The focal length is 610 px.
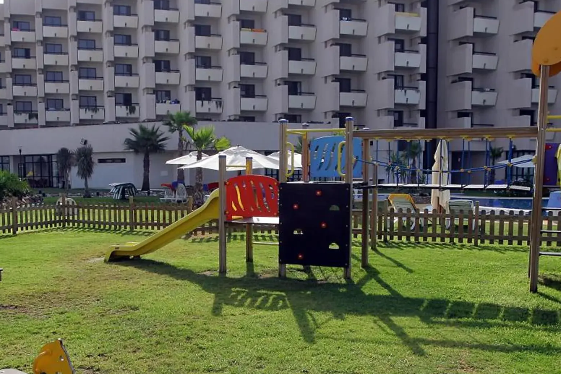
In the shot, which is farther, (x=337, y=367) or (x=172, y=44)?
(x=172, y=44)

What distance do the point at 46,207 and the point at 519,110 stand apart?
4459 cm

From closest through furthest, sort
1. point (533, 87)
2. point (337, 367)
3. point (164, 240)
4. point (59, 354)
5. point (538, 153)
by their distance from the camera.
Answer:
point (59, 354) < point (337, 367) < point (538, 153) < point (164, 240) < point (533, 87)

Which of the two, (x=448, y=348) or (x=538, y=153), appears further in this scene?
(x=538, y=153)

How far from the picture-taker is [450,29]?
55.6 meters

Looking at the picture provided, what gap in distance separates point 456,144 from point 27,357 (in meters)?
51.9

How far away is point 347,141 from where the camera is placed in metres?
11.4

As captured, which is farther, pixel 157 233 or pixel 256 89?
pixel 256 89

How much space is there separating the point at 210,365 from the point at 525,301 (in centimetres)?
547

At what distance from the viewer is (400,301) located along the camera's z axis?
376 inches

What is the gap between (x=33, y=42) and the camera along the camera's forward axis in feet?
200

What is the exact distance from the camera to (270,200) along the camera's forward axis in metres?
12.5

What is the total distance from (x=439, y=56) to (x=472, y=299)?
50171 millimetres

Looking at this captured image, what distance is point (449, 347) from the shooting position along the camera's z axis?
7.05 m

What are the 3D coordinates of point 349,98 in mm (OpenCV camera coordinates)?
(5824, -7480, 53720)

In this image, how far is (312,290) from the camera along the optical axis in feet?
34.0

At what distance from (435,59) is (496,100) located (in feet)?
21.1

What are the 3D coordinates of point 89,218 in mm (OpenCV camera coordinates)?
(-6642, 1085, 20600)

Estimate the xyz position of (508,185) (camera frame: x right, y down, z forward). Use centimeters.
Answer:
(390, 0, 1082)

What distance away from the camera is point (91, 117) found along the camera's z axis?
5869cm

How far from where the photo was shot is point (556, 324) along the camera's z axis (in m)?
8.07

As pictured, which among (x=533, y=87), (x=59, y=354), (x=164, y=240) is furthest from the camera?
(x=533, y=87)

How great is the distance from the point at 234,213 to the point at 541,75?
6024 mm
